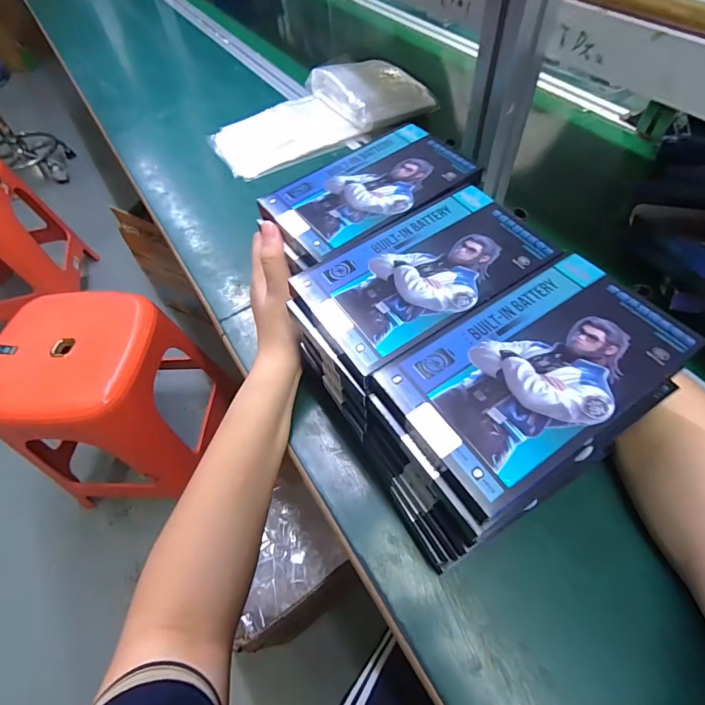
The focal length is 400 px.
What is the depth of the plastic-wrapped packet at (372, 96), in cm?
63.0
